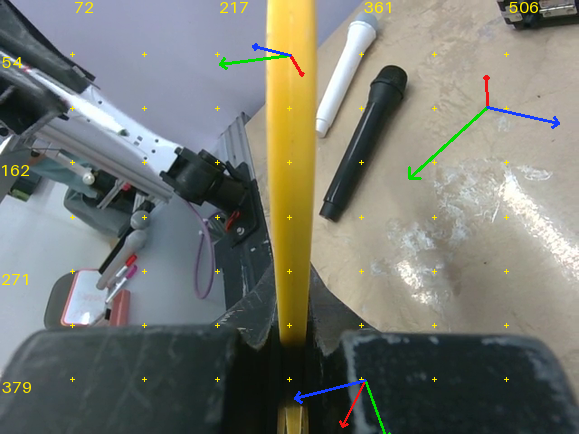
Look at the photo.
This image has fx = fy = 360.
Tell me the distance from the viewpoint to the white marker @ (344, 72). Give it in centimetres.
59.4 cm.

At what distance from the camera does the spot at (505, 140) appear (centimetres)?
37.1 cm.

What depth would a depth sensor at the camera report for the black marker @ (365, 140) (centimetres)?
48.4 cm.

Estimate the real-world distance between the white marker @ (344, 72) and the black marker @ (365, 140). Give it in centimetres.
17.8 cm.

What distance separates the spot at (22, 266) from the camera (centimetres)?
231.3 cm.

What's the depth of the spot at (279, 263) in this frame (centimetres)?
7.3 cm.

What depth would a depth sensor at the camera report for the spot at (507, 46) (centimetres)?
42.1 cm.

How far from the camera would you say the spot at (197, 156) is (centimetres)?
58.6 cm.

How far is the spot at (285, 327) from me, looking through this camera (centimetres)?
8.2 cm.

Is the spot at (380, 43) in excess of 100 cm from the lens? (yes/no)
No.

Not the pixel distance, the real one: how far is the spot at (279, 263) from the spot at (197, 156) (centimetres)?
55.0 cm.

